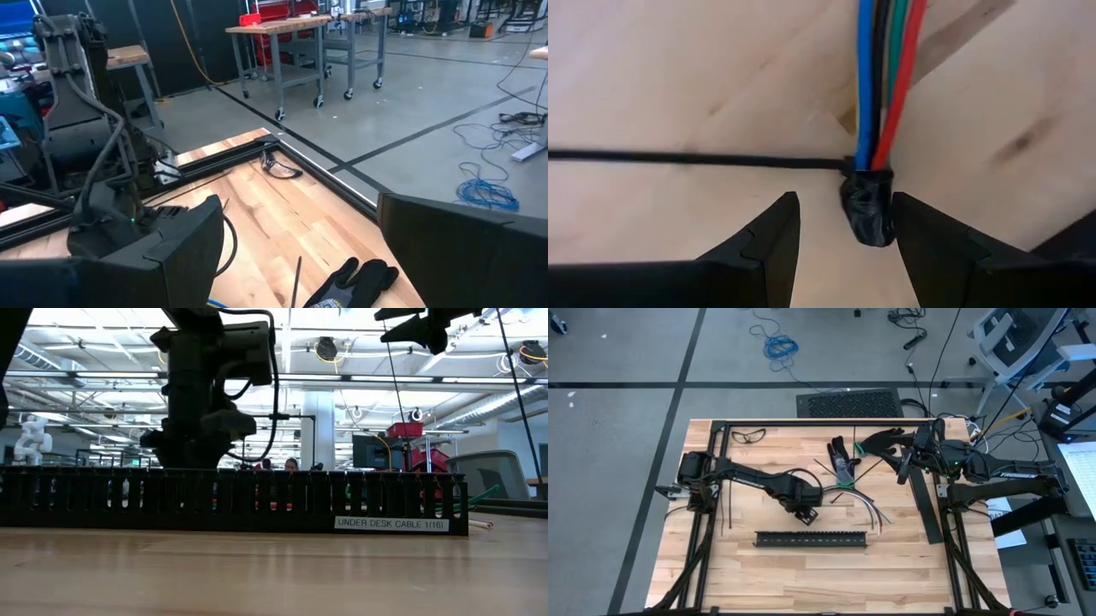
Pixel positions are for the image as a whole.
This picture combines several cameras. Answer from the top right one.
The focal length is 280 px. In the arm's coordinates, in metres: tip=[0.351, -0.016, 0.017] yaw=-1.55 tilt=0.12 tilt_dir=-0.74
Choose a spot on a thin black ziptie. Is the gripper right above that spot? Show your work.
Thin black ziptie: pixel (694, 158)
Spot straight below the gripper: (846, 197)
Error right in the image ~ -0.064 m
Error up in the image ~ 0.016 m
Image right, in the arm's axes = (cos(yaw), sin(yaw)) = (cos(-1.55), sin(-1.55)) = (0.021, -1.000)
Image up, in the arm's axes = (-sin(yaw), cos(yaw)) = (1.000, 0.021)
Move = error right * image right + error up * image up = -0.064 * (0.021, -1.000) + 0.016 * (1.000, 0.021) = (0.015, 0.064) m
New position = tip + move = (0.351, -0.016) + (0.015, 0.064) = (0.366, 0.048) m
Distance to move = sqrt(0.015**2 + 0.064**2) = 0.066 m
Lined up (within 0.02 m)? 0.066 >= 0.02, so no
